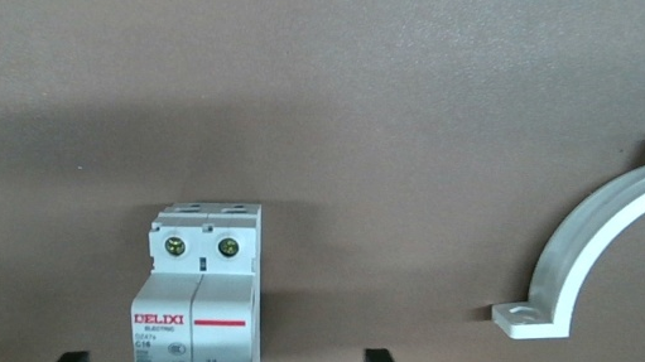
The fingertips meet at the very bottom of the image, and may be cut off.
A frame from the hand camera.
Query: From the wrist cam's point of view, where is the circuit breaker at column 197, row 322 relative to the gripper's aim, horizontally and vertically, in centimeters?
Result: Left by 0.7 centimetres, up by 2.3 centimetres
